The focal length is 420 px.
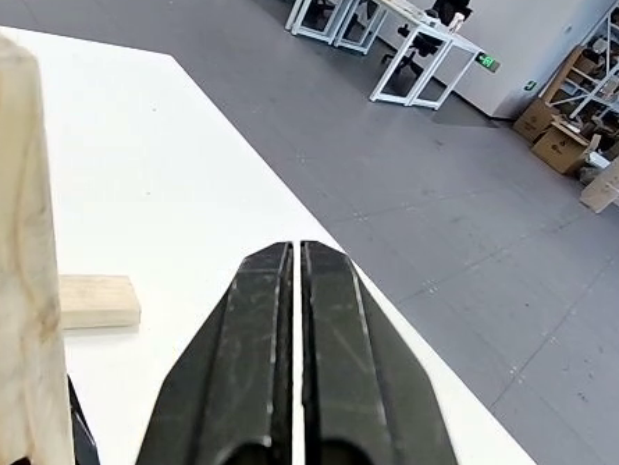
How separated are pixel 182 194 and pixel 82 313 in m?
0.19

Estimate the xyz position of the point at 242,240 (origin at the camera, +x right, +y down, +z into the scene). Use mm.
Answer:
(-70, 8, 438)

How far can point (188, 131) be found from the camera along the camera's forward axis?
0.55 metres

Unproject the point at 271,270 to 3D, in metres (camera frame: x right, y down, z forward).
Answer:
(-0.007, 0.007, 0.079)

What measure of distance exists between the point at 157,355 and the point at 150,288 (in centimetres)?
6.3

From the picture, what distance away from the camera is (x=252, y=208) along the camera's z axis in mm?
484

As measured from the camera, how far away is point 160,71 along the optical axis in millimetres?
633

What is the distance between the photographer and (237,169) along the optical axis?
533mm

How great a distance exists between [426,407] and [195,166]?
0.47 metres

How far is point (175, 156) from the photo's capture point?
0.49 meters

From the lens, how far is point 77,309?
0.28 metres

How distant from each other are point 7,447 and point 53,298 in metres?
0.03

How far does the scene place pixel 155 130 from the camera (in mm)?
512

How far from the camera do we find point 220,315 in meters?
0.07

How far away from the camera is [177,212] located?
425mm

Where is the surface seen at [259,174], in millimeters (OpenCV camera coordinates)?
(-65, -75, 546)
